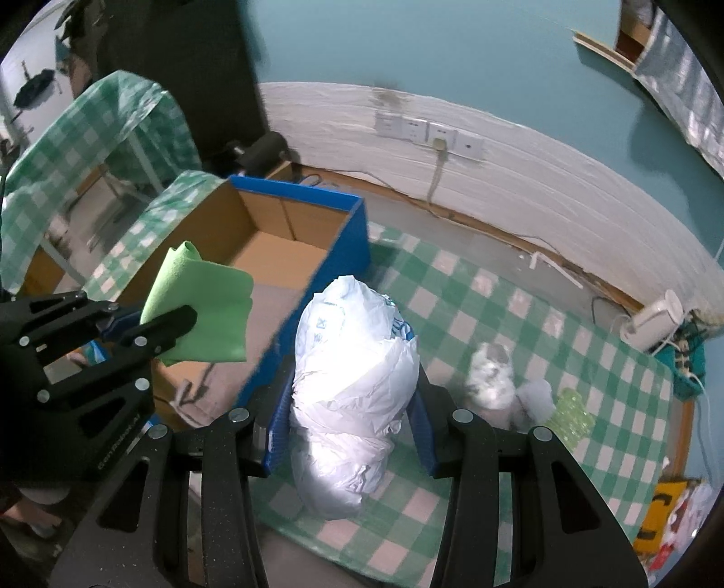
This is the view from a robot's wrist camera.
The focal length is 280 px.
* **range to the spot at pixel <507, 332>:** 32.1 cm
* **range to the crumpled white plastic bag at <358, 362>:** 8.5 cm
* **range to the spot at pixel <361, 106>:** 74.8 cm
